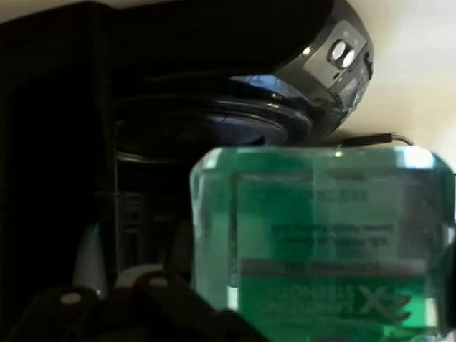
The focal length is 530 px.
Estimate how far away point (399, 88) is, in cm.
41.6
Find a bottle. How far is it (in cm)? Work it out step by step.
Position in the image: (325, 221)
Endpoints: (194, 252), (450, 251)
Size in the image = √((450 - 194)² + (252 - 251)²) = 256 px
Real size ≈ 6.7 cm
Distance = focal length × real size / size in the image = 530 × 6.7 / 256 = 13.9 cm
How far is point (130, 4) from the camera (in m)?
0.28
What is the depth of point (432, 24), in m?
0.31
